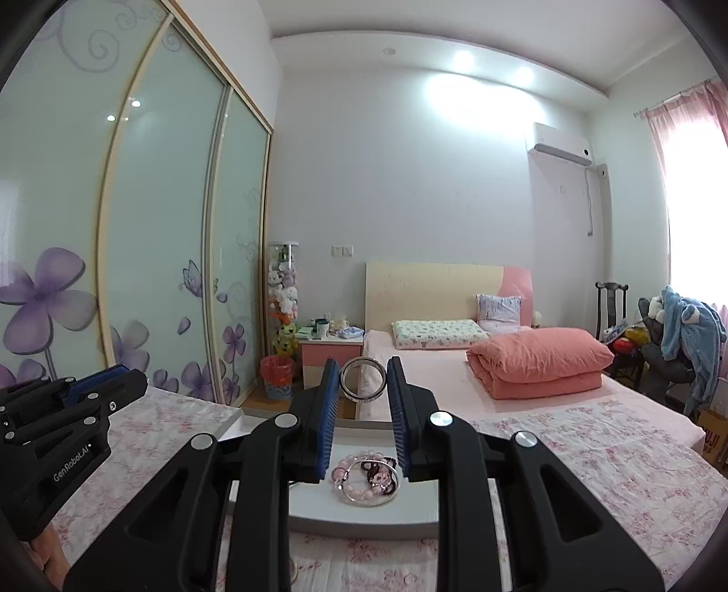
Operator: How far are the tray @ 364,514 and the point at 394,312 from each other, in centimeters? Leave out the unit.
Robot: 201
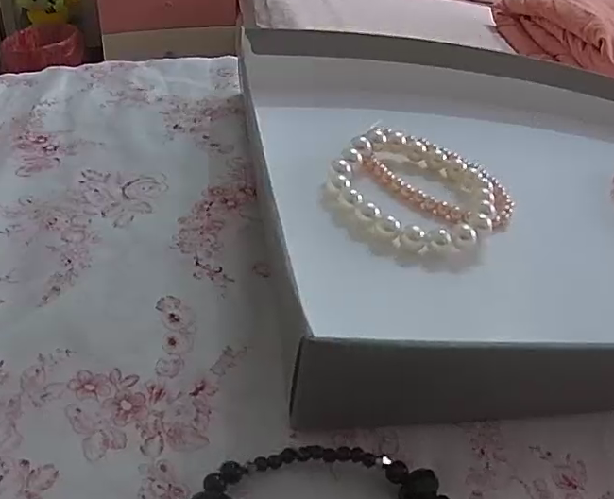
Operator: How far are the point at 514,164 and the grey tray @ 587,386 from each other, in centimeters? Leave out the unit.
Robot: 14
